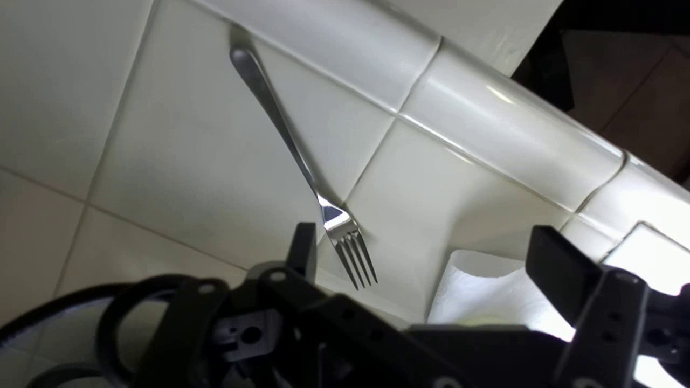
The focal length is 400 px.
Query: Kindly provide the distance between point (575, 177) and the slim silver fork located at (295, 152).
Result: 19.3 cm
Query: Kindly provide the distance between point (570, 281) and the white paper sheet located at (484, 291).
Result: 15.7 cm
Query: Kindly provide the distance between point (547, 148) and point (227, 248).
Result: 23.2 cm
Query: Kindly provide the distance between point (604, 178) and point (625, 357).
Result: 23.6 cm
